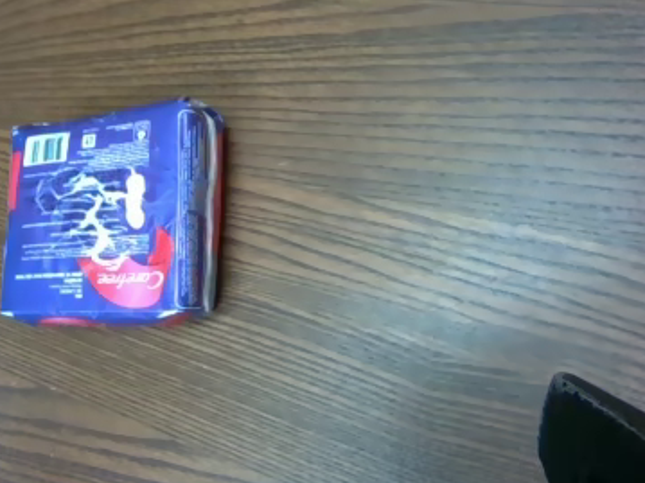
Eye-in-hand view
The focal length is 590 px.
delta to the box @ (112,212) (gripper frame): Left: 0.080 m; down: 0.072 m; forward: 0.213 m.
